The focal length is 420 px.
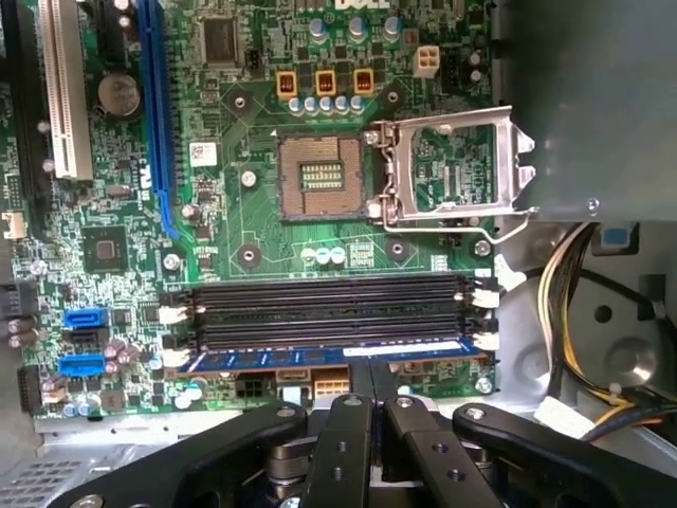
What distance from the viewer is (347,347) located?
0.204m

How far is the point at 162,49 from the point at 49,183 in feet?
0.283

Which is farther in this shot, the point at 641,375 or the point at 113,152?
the point at 641,375

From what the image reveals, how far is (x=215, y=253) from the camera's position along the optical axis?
0.211 metres

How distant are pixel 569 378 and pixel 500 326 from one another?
4.4 cm

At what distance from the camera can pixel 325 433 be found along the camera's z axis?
9.8 cm

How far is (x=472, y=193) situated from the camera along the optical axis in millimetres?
210

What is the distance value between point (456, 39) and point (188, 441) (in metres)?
0.206

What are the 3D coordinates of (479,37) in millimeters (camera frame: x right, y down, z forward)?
(69, -108, 203)

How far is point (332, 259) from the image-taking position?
0.680ft

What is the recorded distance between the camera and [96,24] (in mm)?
194

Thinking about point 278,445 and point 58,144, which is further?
point 58,144

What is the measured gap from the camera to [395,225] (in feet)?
0.690

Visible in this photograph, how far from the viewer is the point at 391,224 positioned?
0.210 meters

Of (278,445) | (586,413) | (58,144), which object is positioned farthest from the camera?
(586,413)

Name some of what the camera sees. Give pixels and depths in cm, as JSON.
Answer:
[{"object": "metal case wall", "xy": [592, 95], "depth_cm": 14.3}, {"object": "raised silver bracket", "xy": [451, 165], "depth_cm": 20.9}, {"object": "ram", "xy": [263, 360], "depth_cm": 19.4}, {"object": "processor socket", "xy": [317, 174], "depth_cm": 20.7}]

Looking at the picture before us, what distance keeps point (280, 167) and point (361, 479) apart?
157 millimetres

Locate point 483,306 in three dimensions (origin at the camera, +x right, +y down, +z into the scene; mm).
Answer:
(69, 23, 200)
